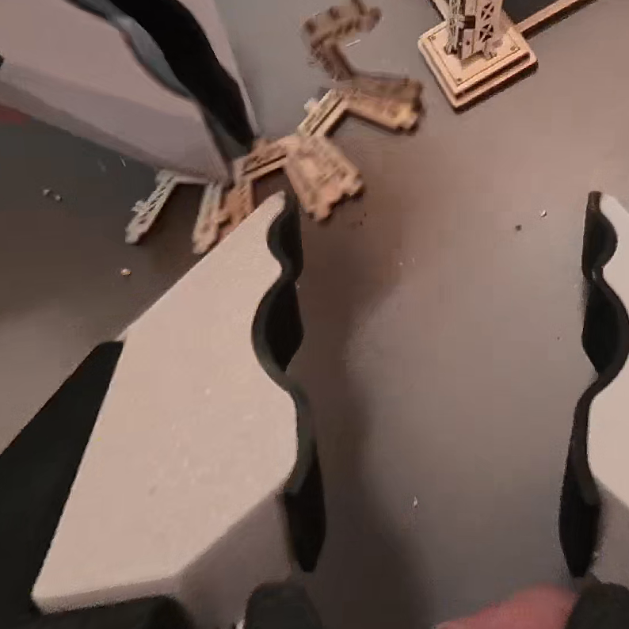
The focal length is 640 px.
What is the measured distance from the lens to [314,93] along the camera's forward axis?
18.2cm

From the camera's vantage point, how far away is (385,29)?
177mm

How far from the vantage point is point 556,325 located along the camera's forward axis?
14.0 centimetres

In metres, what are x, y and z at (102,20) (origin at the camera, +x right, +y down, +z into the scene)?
(-0.042, -0.062, 0.138)

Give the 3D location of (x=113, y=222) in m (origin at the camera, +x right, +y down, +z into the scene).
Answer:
(-0.055, -0.029, 0.198)

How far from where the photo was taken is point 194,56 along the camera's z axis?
0.163 metres

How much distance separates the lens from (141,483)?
0.078m

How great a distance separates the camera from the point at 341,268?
166 millimetres

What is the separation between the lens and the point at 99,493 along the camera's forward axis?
7.8 cm

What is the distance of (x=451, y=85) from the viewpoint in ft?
0.516

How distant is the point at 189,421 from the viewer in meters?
0.084
